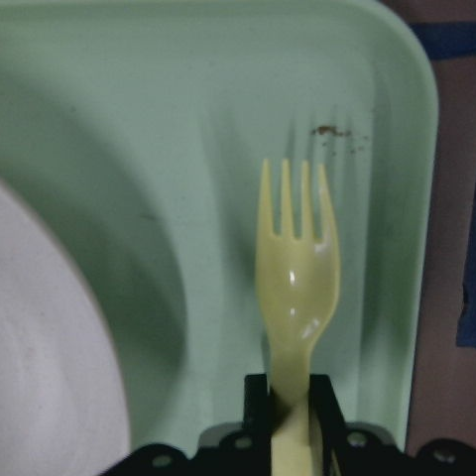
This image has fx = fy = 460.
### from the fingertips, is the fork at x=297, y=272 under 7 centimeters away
yes

